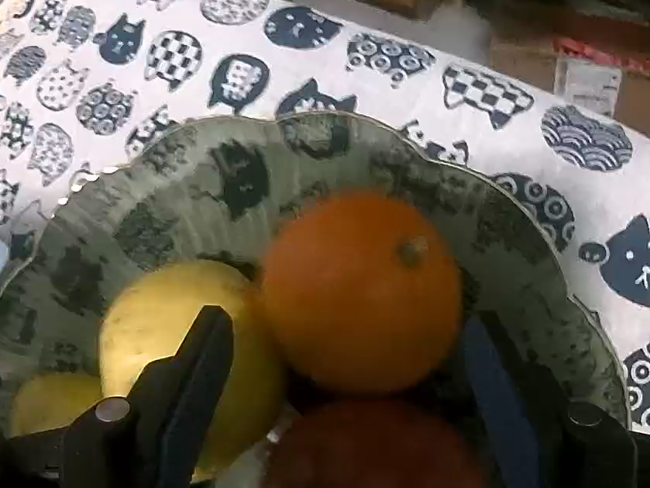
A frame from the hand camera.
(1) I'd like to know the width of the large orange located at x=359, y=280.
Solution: Approximately 5.8 cm
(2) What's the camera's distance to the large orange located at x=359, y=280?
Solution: Approximately 12.8 cm
